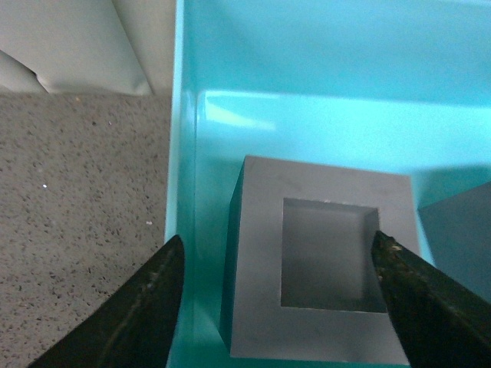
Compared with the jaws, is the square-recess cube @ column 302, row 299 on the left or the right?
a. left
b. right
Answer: b
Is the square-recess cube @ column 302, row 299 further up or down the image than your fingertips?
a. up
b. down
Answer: b
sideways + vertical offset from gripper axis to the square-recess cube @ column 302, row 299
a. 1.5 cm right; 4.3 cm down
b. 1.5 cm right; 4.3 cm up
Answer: a
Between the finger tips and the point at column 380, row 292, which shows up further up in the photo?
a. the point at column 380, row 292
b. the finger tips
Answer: b
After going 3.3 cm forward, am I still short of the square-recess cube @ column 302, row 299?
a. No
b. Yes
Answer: a
